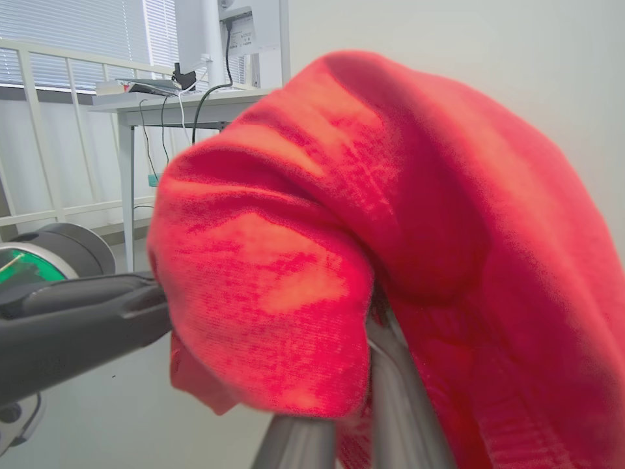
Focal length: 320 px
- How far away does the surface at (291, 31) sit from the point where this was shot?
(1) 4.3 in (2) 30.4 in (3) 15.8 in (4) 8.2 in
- 2
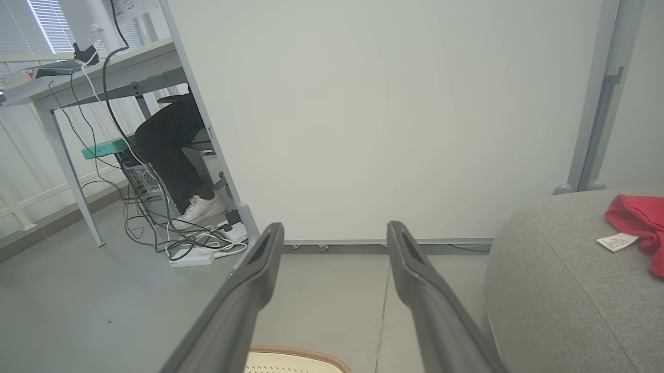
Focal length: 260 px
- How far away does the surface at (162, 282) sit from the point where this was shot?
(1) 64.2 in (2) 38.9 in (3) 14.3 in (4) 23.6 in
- 2
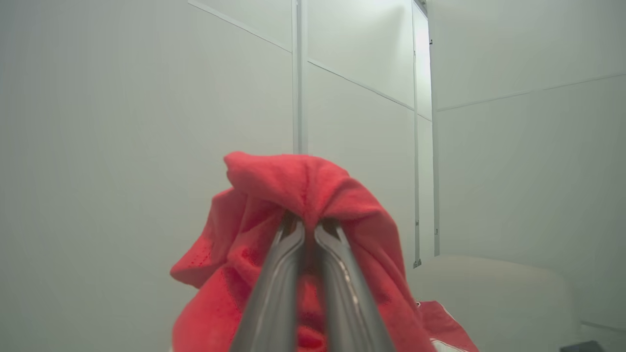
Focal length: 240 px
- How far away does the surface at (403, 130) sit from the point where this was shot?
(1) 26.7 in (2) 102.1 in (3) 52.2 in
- 3
